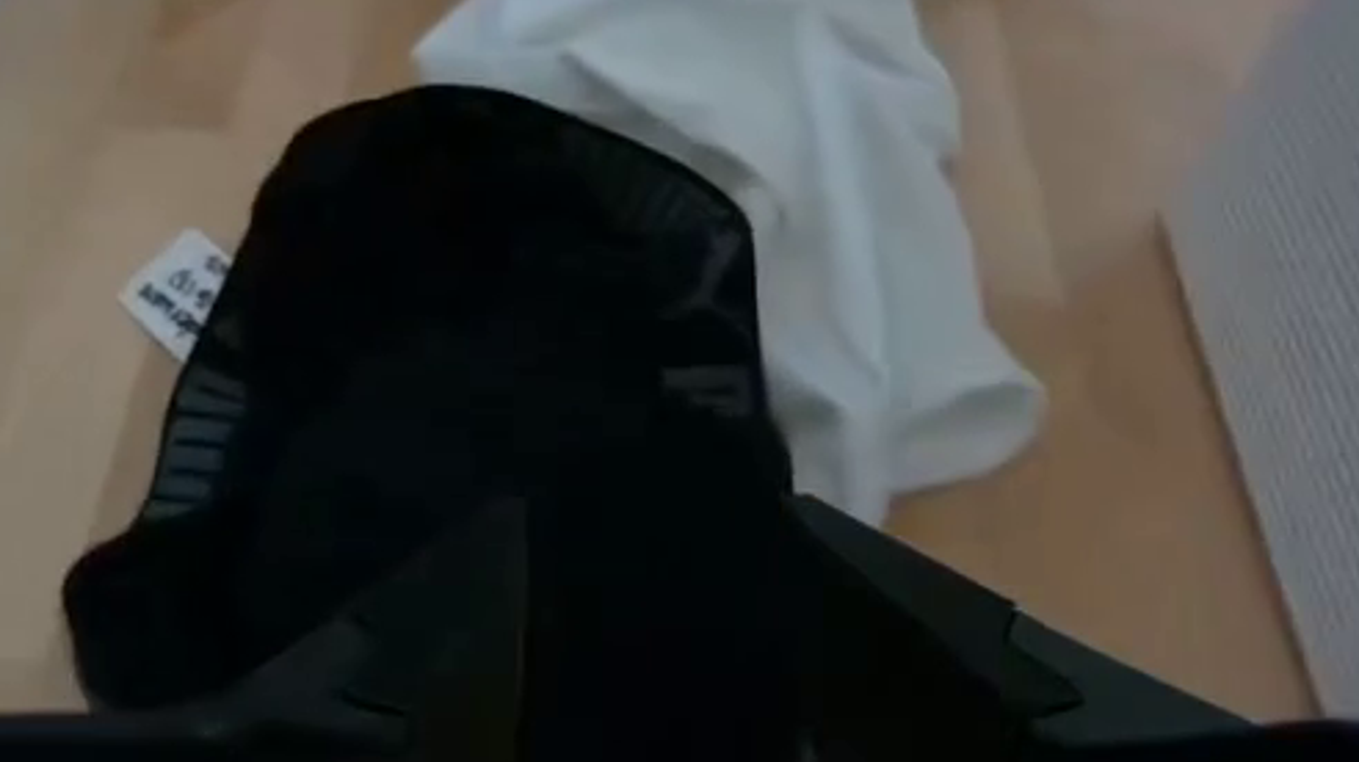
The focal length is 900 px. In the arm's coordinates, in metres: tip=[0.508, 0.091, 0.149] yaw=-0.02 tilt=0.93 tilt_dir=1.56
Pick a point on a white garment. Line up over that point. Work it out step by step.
White garment: at (752, 59)
Spot straight below the gripper: (622, 727)
Error right in the picture ≈ 0.046 m
Error up in the picture ≈ 0.201 m
Picture right, in the arm's axes = (cos(yaw), sin(yaw)) = (cos(-0.02), sin(-0.02)) = (1.000, -0.020)
Picture up, in the arm's axes = (-sin(yaw), cos(yaw)) = (0.020, 1.000)
Move = error right × picture right + error up × picture up = 0.046 × (1.000, -0.020) + 0.201 × (0.020, 1.000) = (0.050, 0.200) m
New position = tip + move = (0.508, 0.091) + (0.050, 0.200) = (0.558, 0.291) m
Length of the move = √(0.050² + 0.200²) = 0.206 m
Lined up before the move (within 0.02 m)? 0.206 ≥ 0.02, so no
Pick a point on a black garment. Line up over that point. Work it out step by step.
Black garment: at (487, 296)
Spot straight below the gripper: (622, 727)
Error right in the picture ≈ -0.036 m
Error up in the picture ≈ 0.115 m
Picture right, in the arm's axes = (cos(yaw), sin(yaw)) = (cos(-0.02), sin(-0.02)) = (1.000, -0.020)
Picture up, in the arm's axes = (-sin(yaw), cos(yaw)) = (0.020, 1.000)
Move = error right × picture right + error up × picture up = -0.036 × (1.000, -0.020) + 0.115 × (0.020, 1.000) = (-0.034, 0.116) m
New position = tip + move = (0.508, 0.091) + (-0.034, 0.116) = (0.474, 0.207) m
Length of the move = √((-0.034)² + 0.116²) = 0.121 m
Lined up before the move (within 0.02 m)? 0.121 ≥ 0.02, so no
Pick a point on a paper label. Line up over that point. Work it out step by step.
Paper label: at (167, 296)
Spot straight below the gripper: (622, 727)
Error right in the picture ≈ -0.152 m
Error up in the picture ≈ 0.146 m
Picture right, in the arm's axes = (cos(yaw), sin(yaw)) = (cos(-0.02), sin(-0.02)) = (1.000, -0.020)
Picture up, in the arm's axes = (-sin(yaw), cos(yaw)) = (0.020, 1.000)
Move = error right × picture right + error up × picture up = -0.152 × (1.000, -0.020) + 0.146 × (0.020, 1.000) = (-0.149, 0.149) m
New position = tip + move = (0.508, 0.091) + (-0.149, 0.149) = (0.359, 0.240) m
Length of the move = √((-0.149)² + 0.149²) = 0.211 m
Lined up before the move (within 0.02 m)? 0.211 ≥ 0.02, so no
